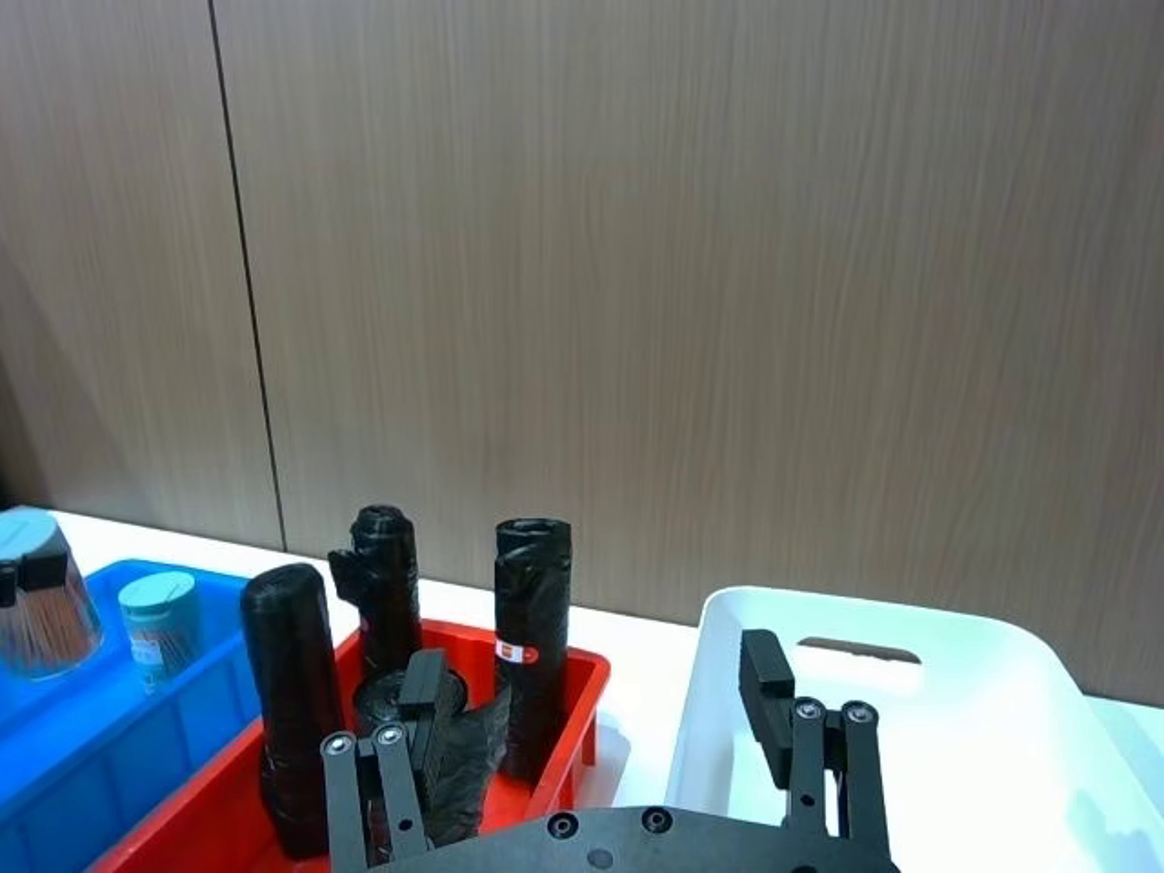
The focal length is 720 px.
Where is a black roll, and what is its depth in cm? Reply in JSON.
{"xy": [284, 604], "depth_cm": 35.2}
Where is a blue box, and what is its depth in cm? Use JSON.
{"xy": [95, 750], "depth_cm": 38.0}
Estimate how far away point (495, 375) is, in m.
0.616
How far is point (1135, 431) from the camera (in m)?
0.478
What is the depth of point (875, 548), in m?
0.558
